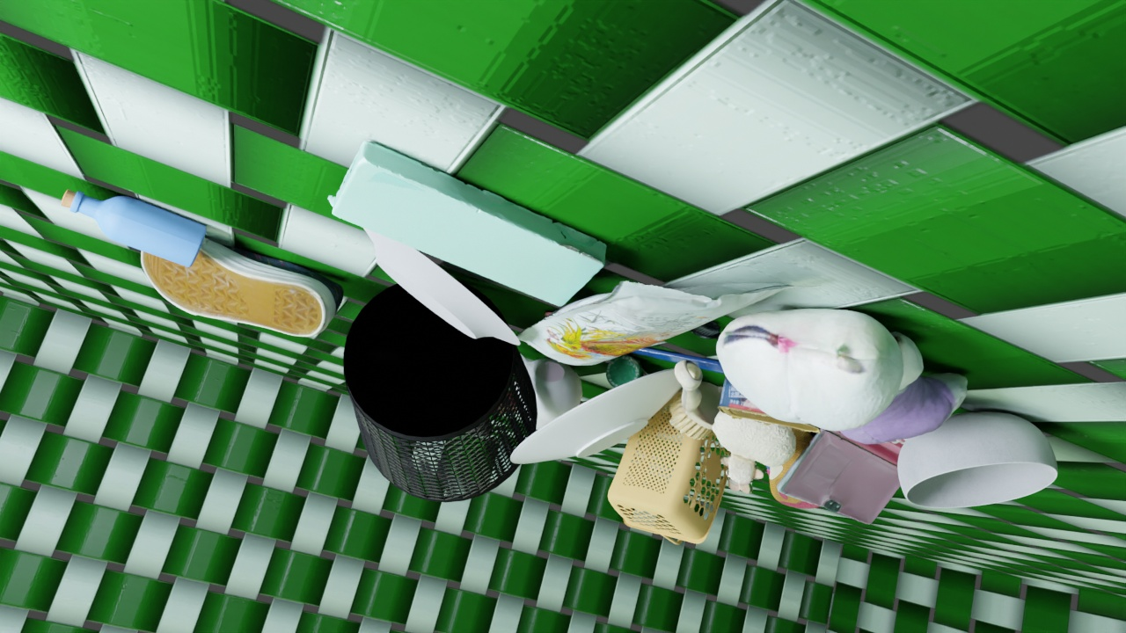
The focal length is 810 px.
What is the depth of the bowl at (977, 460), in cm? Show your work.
Opposite edges: (897, 469), (1053, 450)
Actual size: about 14.8 cm
Size in the image = sqrt((1053 - 897)^2 + (469 - 450)^2) = 157 px
Distance from the camera = focal length * actual size / size in the image = 810 * 14.8 / 157 = 76.4 cm
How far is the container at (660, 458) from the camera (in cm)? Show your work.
Opposite edges: (679, 392), (626, 525)
Actual size: about 19.2 cm
Size in the image = sqrt((679 - 626)^2 + (525 - 392)^2) = 143 px
Distance from the camera = focal length * actual size / size in the image = 810 * 19.2 / 143 = 108.8 cm
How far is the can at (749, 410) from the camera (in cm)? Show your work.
Opposite edges: (723, 382), (818, 432)
Actual size: about 10.3 cm
Size in the image = sqrt((818 - 723)^2 + (432 - 382)^2) = 107 px
Distance from the camera = focal length * actual size / size in the image = 810 * 10.3 / 107 = 78.0 cm
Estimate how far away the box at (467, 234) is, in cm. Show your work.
Opposite edges: (346, 173), (590, 280)
Actual size: about 19.7 cm
Size in the image = sqrt((590 - 346)^2 + (280 - 173)^2) = 266 px
Distance from the camera = focal length * actual size / size in the image = 810 * 19.7 / 266 = 60.0 cm
